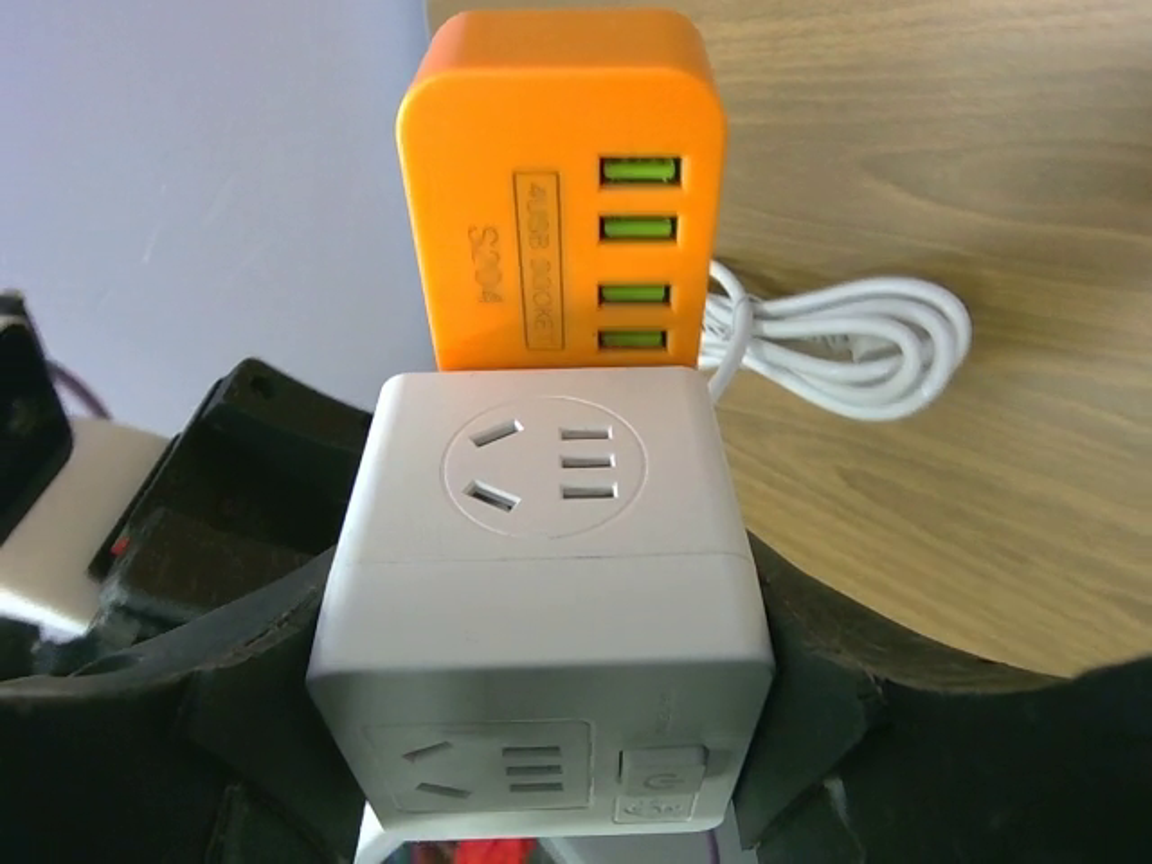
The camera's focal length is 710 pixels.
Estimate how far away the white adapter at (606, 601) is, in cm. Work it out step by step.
Actual span ≈ 5.8 cm
Endpoints: (322, 609), (759, 597)
Span in pixels = √((759 − 322)² + (609 − 597)²) = 437 px
Depth = focal length × actual span / span in pixels = 710 × 5.8 / 437 = 9.4 cm
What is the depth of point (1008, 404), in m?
0.257
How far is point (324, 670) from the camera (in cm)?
8.7
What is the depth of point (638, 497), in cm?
10.6
